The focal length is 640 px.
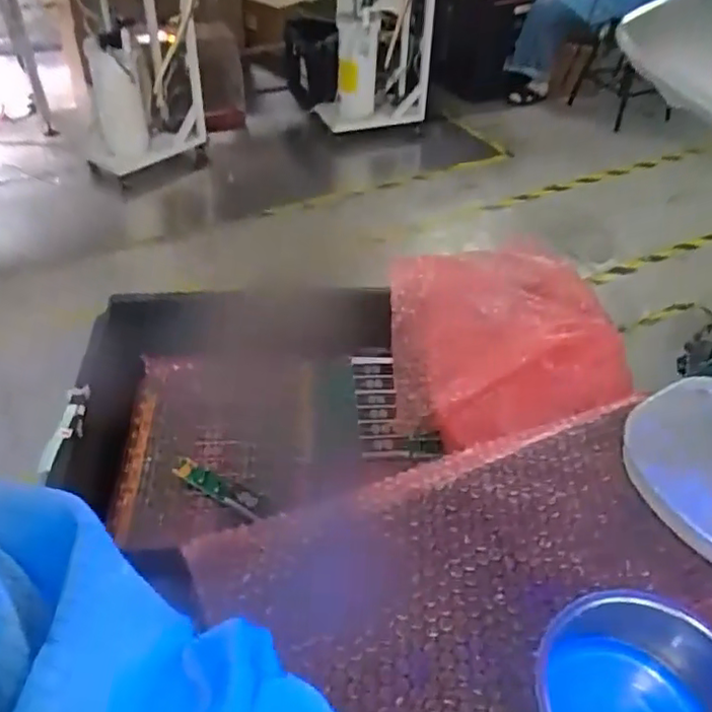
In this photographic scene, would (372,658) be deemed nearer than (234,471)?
Yes

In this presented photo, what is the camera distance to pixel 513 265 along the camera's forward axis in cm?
88.7

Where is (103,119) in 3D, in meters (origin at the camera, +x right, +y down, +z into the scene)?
(-0.997, -0.937, 2.546)

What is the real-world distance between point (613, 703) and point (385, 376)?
539 mm

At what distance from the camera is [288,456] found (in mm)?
821

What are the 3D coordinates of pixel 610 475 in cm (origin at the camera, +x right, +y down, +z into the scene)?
(21.6, 10.1, 54.7)

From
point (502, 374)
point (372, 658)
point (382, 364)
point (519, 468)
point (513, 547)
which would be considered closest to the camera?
point (372, 658)

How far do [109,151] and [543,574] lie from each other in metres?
2.690

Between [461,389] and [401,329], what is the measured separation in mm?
104

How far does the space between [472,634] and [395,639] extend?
0.175 ft

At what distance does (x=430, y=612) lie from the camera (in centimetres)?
44.6

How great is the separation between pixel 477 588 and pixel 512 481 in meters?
0.105

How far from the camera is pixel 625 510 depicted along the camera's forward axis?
521 mm

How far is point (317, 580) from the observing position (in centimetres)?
45.5

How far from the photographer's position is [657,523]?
20.22 inches

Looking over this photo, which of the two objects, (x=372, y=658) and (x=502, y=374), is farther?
(x=502, y=374)

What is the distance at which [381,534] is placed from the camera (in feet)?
1.617

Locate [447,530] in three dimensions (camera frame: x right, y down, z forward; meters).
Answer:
(0.071, 0.135, 0.496)

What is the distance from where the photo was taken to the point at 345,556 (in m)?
0.475

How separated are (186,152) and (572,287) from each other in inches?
88.53

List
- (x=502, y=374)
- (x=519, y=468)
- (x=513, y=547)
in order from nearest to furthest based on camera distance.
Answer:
1. (x=513, y=547)
2. (x=519, y=468)
3. (x=502, y=374)

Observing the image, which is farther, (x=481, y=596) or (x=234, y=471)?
(x=234, y=471)

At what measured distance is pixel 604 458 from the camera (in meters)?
0.559
